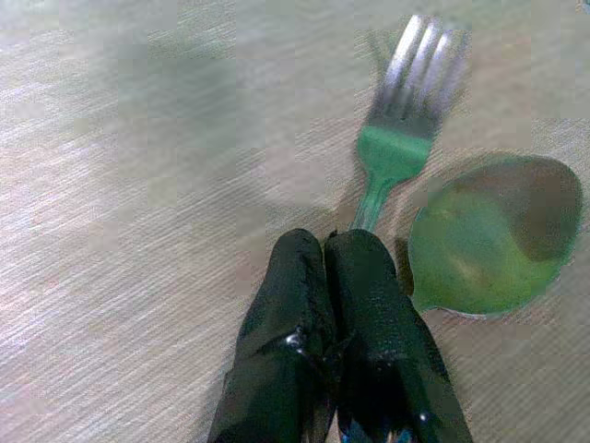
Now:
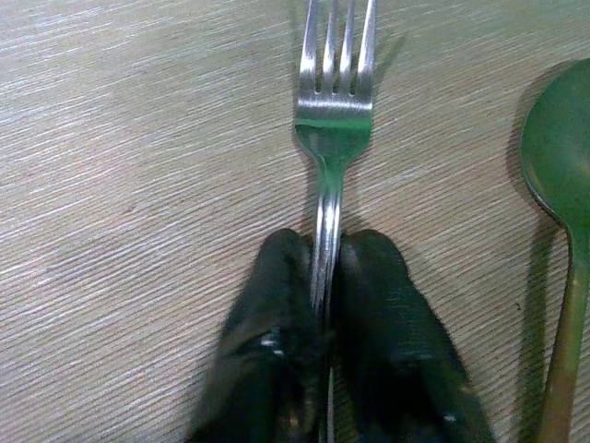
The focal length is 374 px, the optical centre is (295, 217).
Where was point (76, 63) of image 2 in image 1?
out of view
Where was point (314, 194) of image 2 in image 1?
moved
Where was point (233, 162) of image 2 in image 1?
[99, 232]
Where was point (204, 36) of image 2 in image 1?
[68, 99]
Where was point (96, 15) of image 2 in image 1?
out of view
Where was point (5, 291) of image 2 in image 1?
out of view
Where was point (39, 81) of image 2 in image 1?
out of view
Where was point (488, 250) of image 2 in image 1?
hidden
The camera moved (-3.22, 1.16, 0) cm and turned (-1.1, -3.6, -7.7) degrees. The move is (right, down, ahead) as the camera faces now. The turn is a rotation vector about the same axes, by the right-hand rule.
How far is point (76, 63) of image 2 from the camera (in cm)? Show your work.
In image 1: out of view, so can't triangulate
Estimated depth ≈ 12.9 cm
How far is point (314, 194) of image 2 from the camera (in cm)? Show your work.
In image 1: it moved, so can't triangulate
Estimated depth ≈ 10.9 cm
